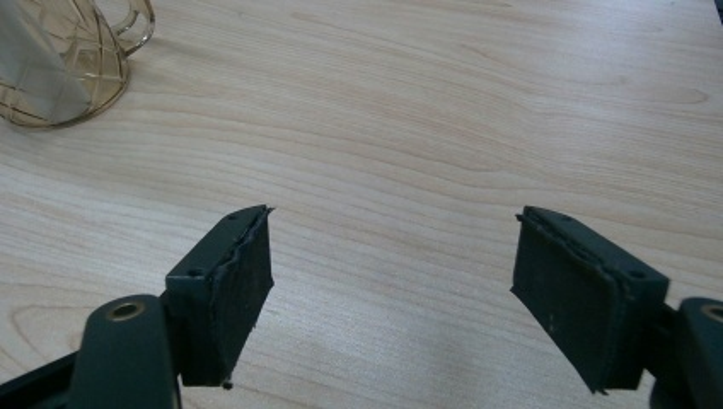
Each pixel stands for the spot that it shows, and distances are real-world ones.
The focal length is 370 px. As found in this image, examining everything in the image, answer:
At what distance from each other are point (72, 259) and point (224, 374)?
0.129 m

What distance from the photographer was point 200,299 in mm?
64

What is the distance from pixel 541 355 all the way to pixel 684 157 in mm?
134

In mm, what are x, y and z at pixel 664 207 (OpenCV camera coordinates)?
(139, 1, 168)

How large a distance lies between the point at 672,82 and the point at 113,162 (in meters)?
0.310

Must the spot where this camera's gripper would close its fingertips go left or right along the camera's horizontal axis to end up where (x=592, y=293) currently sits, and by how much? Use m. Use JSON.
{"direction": "right", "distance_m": 0.035}

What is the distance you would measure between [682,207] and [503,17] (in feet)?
0.524

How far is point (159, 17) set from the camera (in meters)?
0.251

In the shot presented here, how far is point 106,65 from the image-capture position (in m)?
0.195

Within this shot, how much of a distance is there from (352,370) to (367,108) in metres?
0.133

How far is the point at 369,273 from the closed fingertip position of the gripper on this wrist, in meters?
0.045

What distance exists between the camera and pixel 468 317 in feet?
0.464

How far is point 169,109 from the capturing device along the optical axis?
0.203m

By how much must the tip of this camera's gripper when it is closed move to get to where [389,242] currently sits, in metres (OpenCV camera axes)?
(0.003, 0.010, 0.046)

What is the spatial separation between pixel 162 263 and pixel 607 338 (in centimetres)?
15.4

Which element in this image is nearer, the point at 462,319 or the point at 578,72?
the point at 462,319

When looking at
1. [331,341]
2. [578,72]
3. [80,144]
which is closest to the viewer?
[331,341]

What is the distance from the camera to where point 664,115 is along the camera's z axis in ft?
0.655

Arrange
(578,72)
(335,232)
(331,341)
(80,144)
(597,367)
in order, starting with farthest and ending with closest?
(578,72), (80,144), (335,232), (331,341), (597,367)

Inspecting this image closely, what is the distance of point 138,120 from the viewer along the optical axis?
0.199 metres

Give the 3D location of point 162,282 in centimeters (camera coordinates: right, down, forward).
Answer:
(-8.0, 3.2, 14.9)

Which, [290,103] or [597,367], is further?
[290,103]

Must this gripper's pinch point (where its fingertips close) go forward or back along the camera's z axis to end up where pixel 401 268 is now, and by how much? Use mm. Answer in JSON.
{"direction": "forward", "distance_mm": 40}

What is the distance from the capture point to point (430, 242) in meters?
0.159

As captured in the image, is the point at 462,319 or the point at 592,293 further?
the point at 462,319

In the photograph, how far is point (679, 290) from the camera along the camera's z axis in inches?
5.77

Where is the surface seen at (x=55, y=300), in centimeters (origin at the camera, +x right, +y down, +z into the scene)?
(-12.0, 3.8, 14.5)
